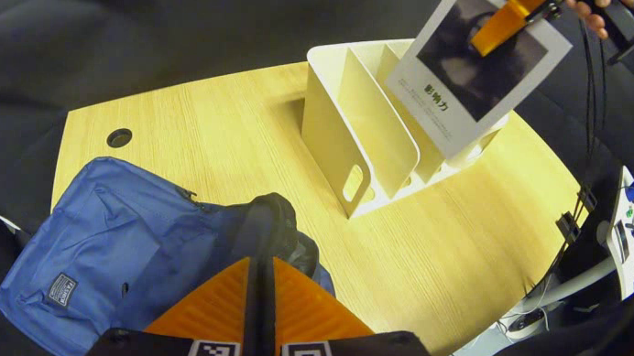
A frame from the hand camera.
Please tell me the depth of the surface at x=113, y=117 as seen from the camera.
A. 29cm B. 17cm C. 48cm D. 10cm
Answer: C. 48cm
Please tell me the depth of the surface at x=138, y=10 as seen from the camera.
A. 47cm B. 33cm
Answer: B. 33cm
Given 66cm, is the surface at x=89, y=62 nearer the camera than that?
A. No B. Yes
Answer: B. Yes
is the camera less than 24cm away from the surface at x=163, y=131
A. Yes B. No
Answer: B. No
The surface at x=170, y=169 is how far from the camera?
A. 17cm B. 72cm C. 28cm D. 45cm
Answer: D. 45cm
Calculate the distance from the surface at x=138, y=10 to the surface at x=445, y=240.
A. 66cm B. 36cm C. 20cm
Answer: A. 66cm
